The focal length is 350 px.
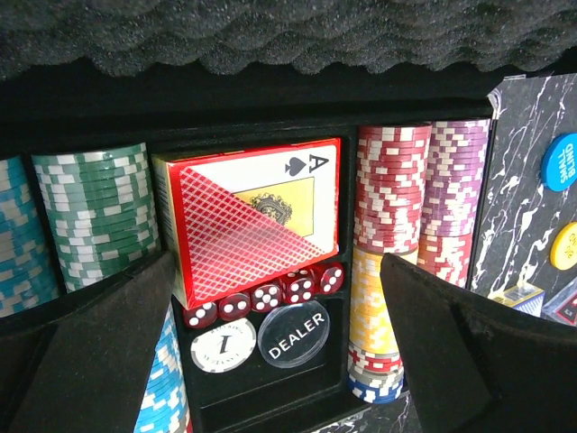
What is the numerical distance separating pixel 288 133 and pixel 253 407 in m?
0.171

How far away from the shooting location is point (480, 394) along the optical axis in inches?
3.01

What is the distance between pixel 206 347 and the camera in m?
0.206

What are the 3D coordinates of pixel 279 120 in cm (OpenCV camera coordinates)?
(-0.1, -4.2, 14.9)

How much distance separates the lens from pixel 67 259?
0.132m

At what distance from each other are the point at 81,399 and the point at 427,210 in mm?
191

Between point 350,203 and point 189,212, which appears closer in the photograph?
point 189,212

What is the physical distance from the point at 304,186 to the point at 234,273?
55mm

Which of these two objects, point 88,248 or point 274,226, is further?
point 274,226

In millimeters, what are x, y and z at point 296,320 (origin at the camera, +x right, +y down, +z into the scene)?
(9, 64, 224)

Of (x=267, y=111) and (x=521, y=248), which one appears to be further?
(x=521, y=248)

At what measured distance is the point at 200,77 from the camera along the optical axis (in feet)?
0.427

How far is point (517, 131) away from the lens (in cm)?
27.4

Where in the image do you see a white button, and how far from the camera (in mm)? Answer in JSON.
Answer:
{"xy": [223, 345], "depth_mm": 209}

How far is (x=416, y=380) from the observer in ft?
0.370

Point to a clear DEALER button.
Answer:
[293,335]

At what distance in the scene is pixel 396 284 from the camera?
131mm

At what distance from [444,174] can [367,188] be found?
0.160 feet

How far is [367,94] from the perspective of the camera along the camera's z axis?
0.162 meters
